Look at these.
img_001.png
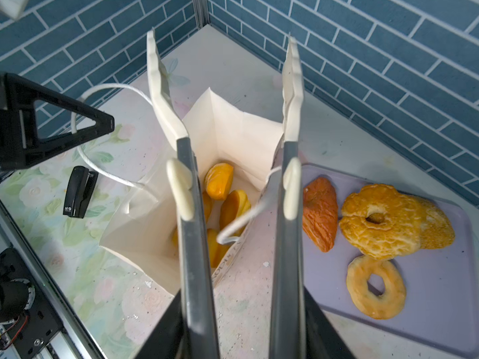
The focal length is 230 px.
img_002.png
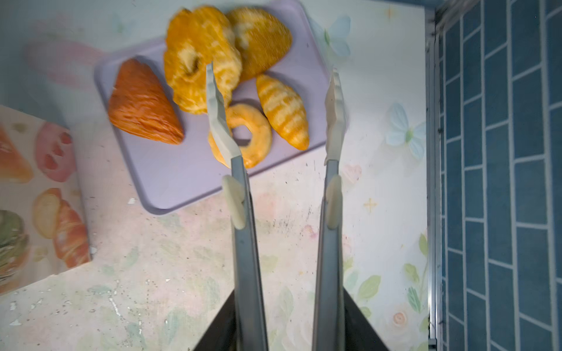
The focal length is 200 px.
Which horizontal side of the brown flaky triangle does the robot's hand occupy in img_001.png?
left
